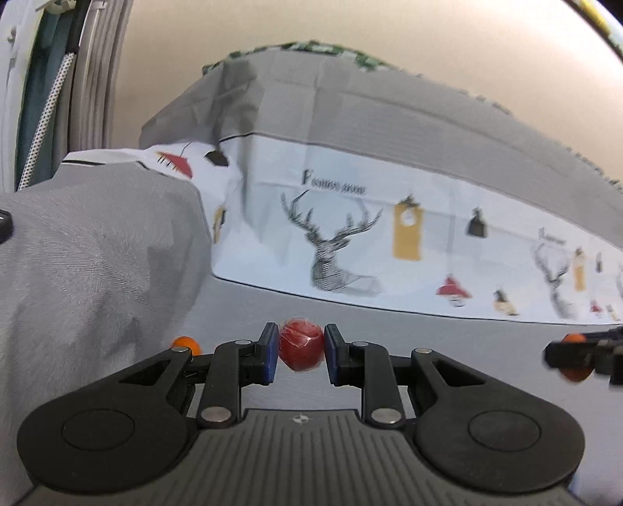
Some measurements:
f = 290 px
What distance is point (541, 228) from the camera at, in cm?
56.0
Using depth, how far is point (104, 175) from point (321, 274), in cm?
36.0
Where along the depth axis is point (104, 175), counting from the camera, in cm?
23.7
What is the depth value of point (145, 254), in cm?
22.4
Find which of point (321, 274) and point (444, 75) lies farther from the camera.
point (444, 75)
